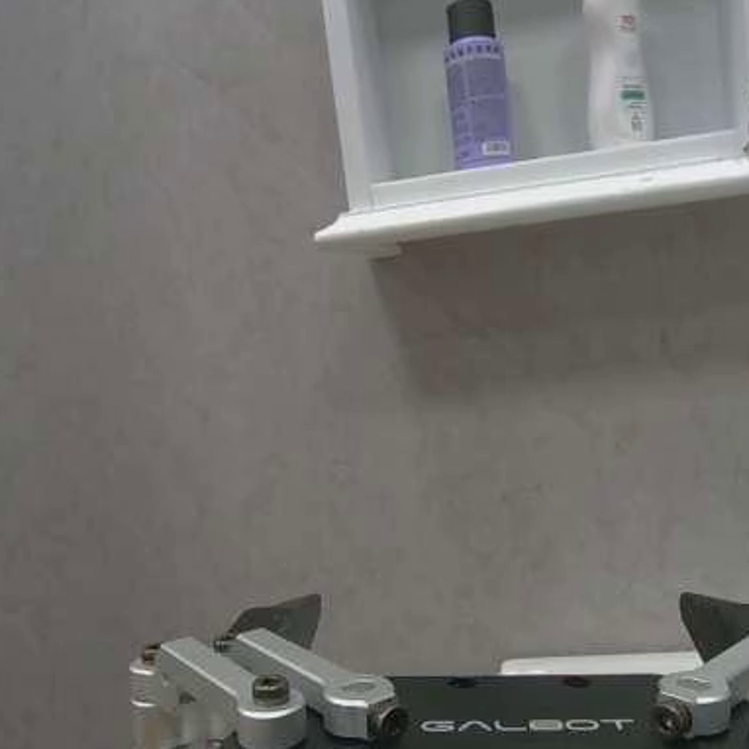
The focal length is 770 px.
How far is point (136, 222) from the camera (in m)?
0.657
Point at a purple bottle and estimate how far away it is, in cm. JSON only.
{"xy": [477, 85], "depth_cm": 56.1}
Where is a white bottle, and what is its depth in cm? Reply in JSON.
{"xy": [618, 51], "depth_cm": 56.5}
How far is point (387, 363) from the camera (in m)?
0.645
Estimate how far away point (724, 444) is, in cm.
61.8
